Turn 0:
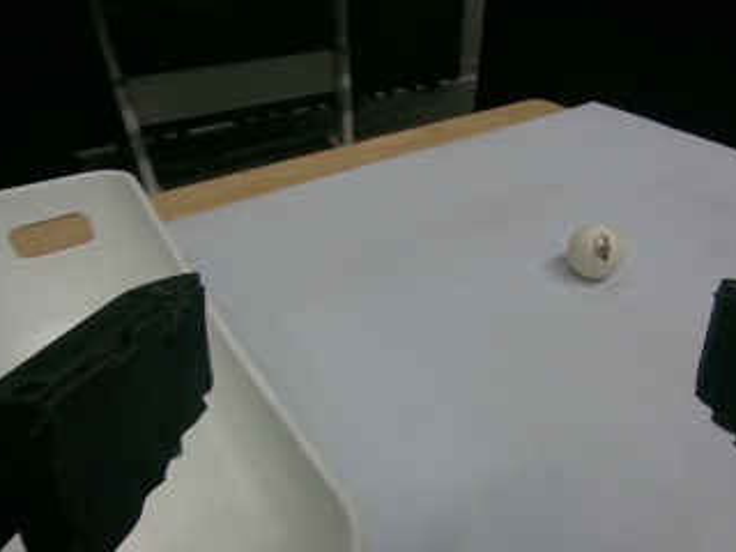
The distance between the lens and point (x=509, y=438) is 258 mm.
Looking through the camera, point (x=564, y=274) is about 367 mm away.
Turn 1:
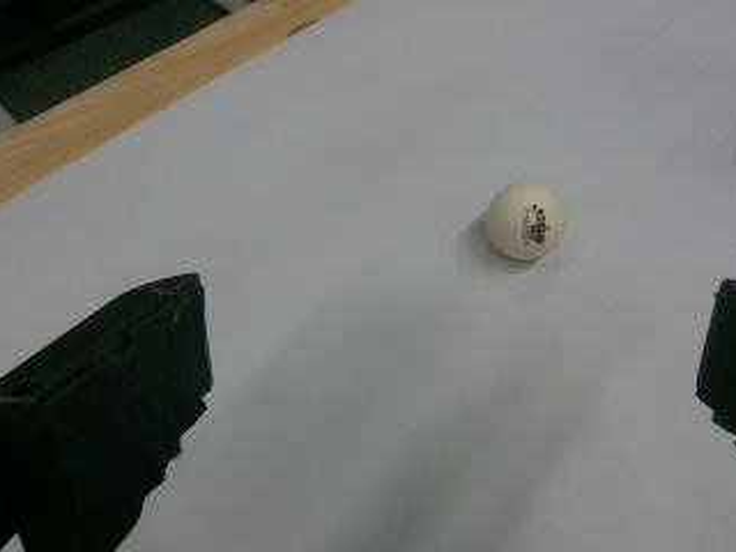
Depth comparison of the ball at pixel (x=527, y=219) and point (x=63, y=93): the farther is point (x=63, y=93).
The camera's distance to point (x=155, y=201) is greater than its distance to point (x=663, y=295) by 65 mm.
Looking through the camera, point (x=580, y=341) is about 232 mm away.
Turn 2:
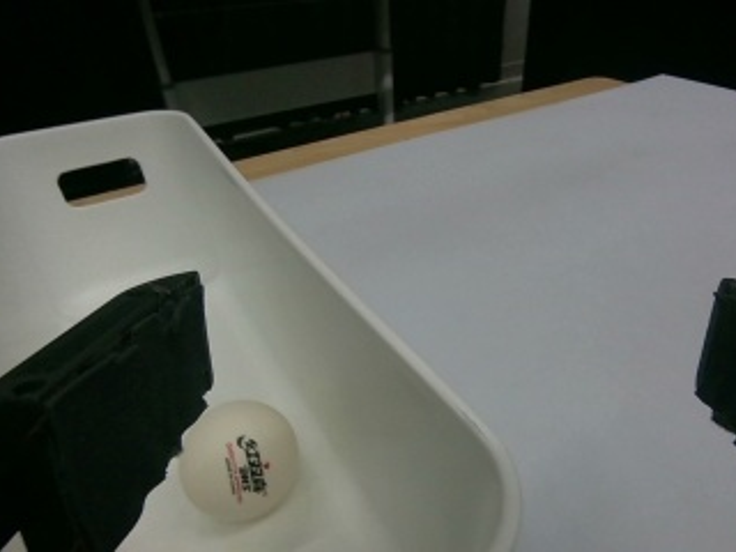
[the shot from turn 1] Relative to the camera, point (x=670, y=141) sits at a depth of 301 mm.
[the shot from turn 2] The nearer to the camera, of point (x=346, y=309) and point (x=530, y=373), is point (x=346, y=309).
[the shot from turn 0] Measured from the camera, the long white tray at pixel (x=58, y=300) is 322 mm away.
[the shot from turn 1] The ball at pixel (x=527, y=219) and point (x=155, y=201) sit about 216 mm from each other.
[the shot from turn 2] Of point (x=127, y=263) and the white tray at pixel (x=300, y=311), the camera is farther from point (x=127, y=263).
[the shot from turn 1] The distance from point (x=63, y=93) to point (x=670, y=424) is 1799 mm.
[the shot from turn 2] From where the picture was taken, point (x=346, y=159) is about 448 mm away.
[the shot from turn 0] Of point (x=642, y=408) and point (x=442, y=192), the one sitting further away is point (x=442, y=192).
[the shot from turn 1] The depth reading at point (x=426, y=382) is 228 mm.
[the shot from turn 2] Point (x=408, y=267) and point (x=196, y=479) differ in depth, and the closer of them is point (x=196, y=479).
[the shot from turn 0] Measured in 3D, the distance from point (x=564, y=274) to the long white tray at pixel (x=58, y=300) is 342 mm.
